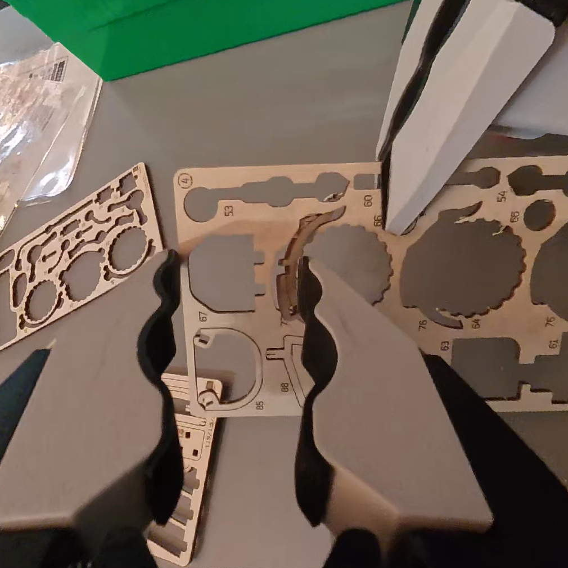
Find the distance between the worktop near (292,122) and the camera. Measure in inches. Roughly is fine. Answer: About 11 inches
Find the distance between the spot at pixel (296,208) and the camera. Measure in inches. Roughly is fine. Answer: About 6 inches
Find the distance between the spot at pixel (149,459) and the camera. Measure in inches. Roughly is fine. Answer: About 3 inches
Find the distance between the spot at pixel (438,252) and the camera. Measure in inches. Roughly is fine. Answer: About 9 inches
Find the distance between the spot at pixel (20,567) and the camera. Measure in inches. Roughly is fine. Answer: About 2 inches
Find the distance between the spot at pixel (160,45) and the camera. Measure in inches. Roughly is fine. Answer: About 13 inches
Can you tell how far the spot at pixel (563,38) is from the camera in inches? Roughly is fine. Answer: About 5 inches
